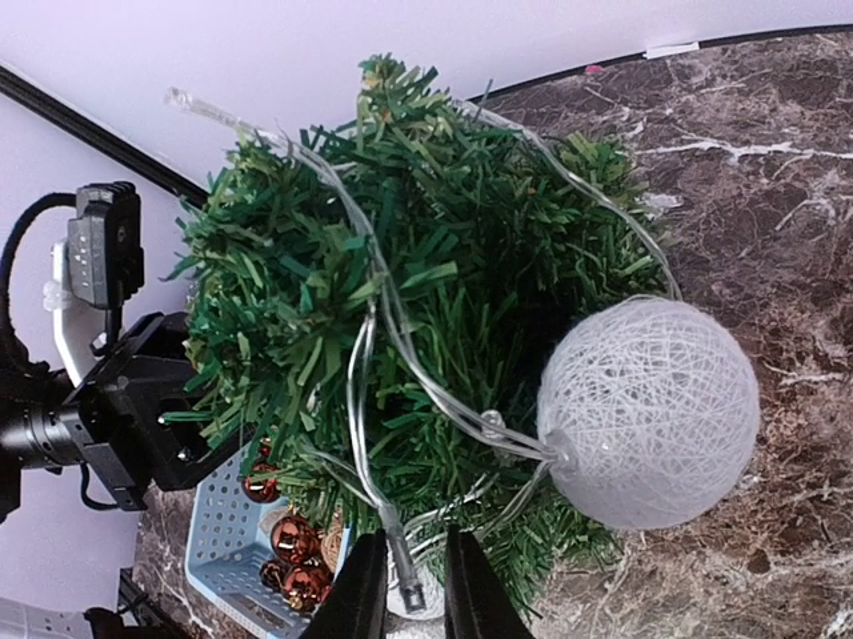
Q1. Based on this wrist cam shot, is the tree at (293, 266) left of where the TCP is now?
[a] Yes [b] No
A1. [a]

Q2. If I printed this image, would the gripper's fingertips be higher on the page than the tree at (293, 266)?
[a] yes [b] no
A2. [b]

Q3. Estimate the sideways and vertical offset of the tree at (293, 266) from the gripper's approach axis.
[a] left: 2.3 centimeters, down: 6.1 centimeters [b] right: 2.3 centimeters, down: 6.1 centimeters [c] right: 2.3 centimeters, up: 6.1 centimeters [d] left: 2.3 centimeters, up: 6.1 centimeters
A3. [d]

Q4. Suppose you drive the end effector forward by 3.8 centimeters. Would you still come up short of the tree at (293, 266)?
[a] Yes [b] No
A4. [b]

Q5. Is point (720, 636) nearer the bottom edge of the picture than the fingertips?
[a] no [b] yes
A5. [b]

